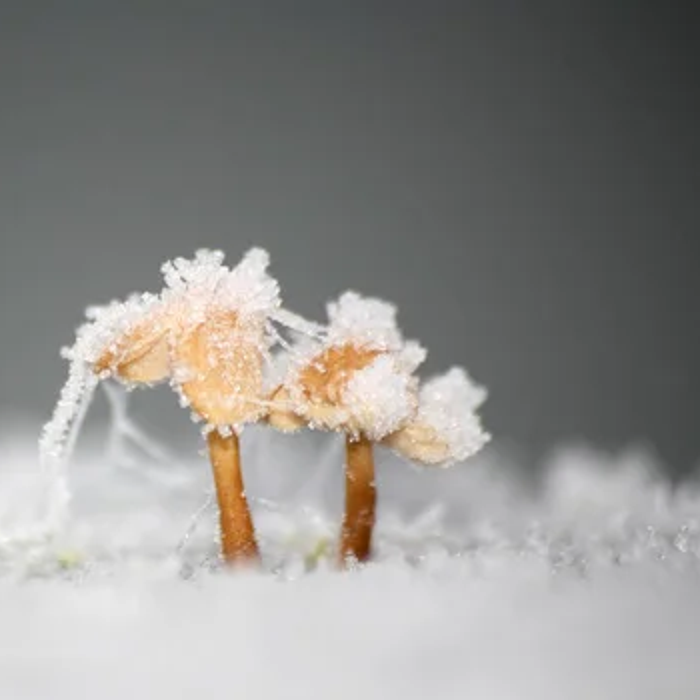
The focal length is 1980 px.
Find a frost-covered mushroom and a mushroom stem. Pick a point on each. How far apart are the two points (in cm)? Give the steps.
Frost-covered mushroom: at (193, 361), depth: about 25.7 cm
Mushroom stem: at (233, 501), depth: about 26.0 cm
Difference in the image plane: about 1.9 cm
Depth difference = 26.0 - 25.7 = 0.3 cm
Straight-line distance = sqrt(difference in the image plane^2 + depth difference^2) = sqrt(1.9^2 + 0.3^2) = 1.9 cm
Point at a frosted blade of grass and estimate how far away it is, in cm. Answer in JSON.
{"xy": [65, 439], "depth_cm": 27.2}
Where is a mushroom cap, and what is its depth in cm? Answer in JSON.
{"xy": [353, 373], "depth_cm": 25.9}
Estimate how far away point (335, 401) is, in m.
0.257
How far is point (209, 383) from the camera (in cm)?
25.5
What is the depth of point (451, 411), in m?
0.268
